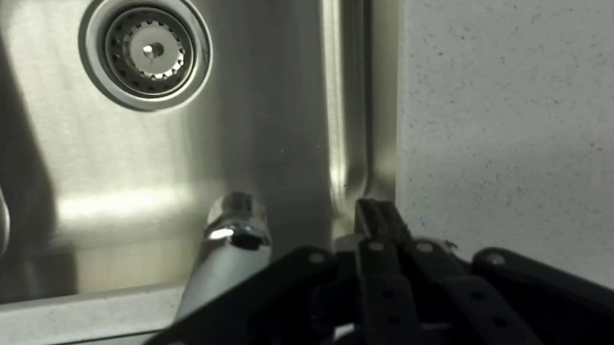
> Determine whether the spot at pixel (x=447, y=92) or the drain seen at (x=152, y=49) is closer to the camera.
the spot at pixel (x=447, y=92)
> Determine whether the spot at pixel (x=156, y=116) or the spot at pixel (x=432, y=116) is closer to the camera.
the spot at pixel (x=432, y=116)
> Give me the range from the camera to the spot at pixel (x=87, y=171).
around 43.5 cm
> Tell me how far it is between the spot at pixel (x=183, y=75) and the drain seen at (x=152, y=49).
around 3.8 cm
